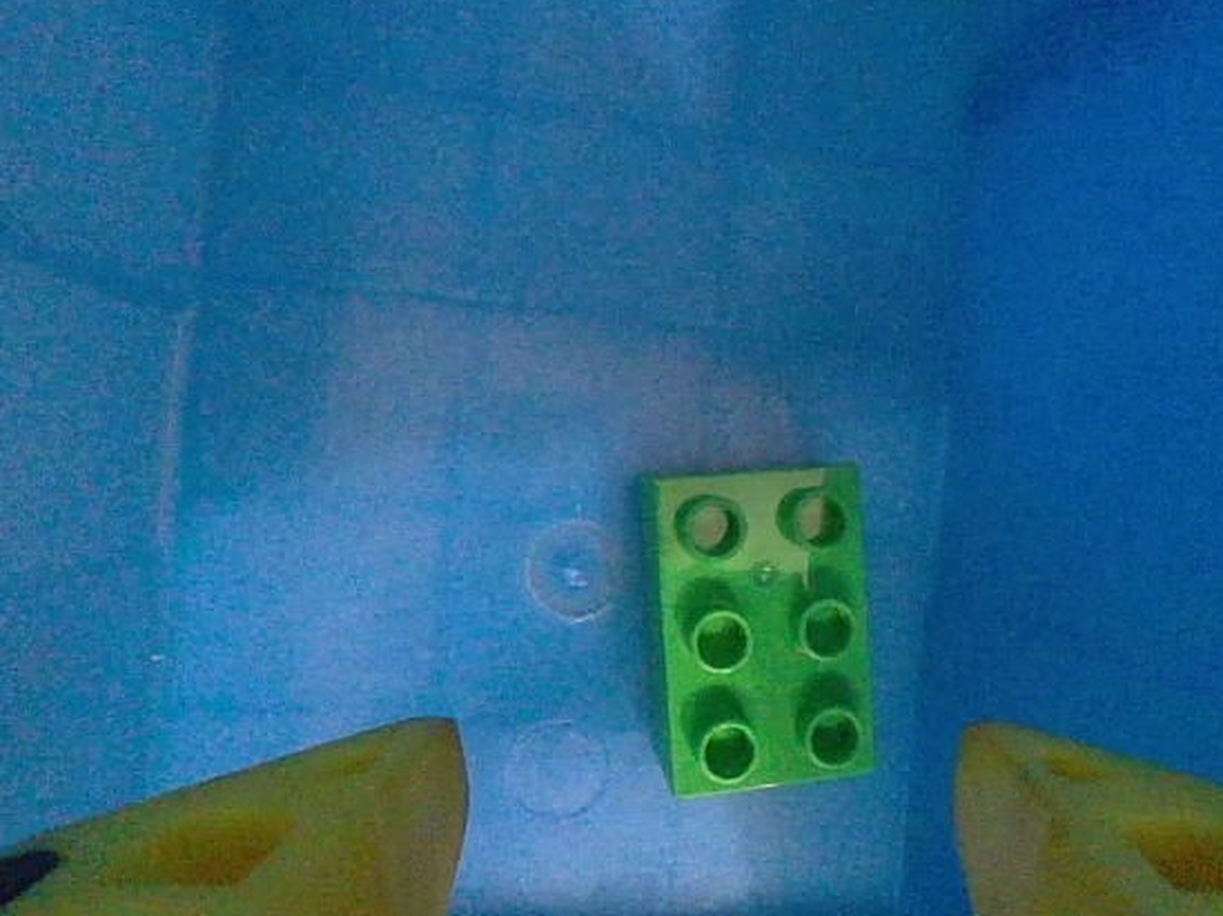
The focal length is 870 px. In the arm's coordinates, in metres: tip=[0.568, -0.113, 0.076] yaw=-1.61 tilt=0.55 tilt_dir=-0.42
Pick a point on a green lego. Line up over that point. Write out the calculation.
Green lego: pixel (762, 607)
Going straight down, the gripper lands at: (652, 687)
Offset right in the image ≈ 0.017 m
Offset up in the image ≈ 0.012 m
Image right, in the arm's axes = (cos(yaw), sin(yaw)) = (cos(-1.61), sin(-1.61)) = (-0.039, -0.999)
Image up, in the arm's axes = (-sin(yaw), cos(yaw)) = (0.999, -0.039)
Move = offset right × image right + offset up × image up = 0.017 × (-0.039, -0.999) + 0.012 × (0.999, -0.039) = (0.011, -0.017) m
Target = tip + move = (0.568, -0.113) + (0.011, -0.017) = (0.579, -0.130) m
Distance to move = √(0.011² + (-0.017)²) = 0.02025 m
Already lined up (within 0.02 m)? 0.02025 ≥ 0.02, so no
